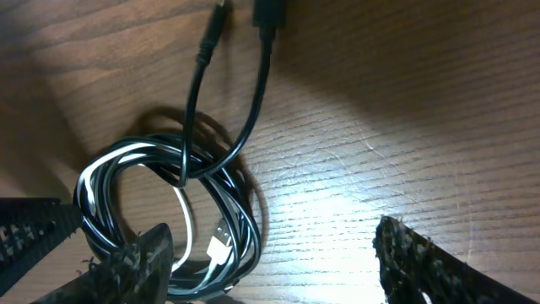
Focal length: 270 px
Q1. Is the distance from the camera to the surface at (229, 219) greater than the distance to the surface at (389, 81)? Format: JSON
A1. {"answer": true}

Q2. What depth would a depth sensor at the camera report for the surface at (294, 74)? Answer in millimetres. A rough figure will do. Format: JSON
A2. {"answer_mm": 141}

Q3. Along the viewing direction, how far away is the surface at (407, 209)? Answer in millimetres. A rough figure will do. Format: JSON
A3. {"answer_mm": 142}

Q4. Camera-to-coil at pixel (169, 211) range? Answer in millimetres. A rough figure will do. Format: JSON
A4. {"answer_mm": 186}

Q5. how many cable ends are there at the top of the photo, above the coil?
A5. two

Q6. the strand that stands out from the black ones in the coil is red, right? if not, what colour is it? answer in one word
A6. white

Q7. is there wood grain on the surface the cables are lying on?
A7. yes, there is

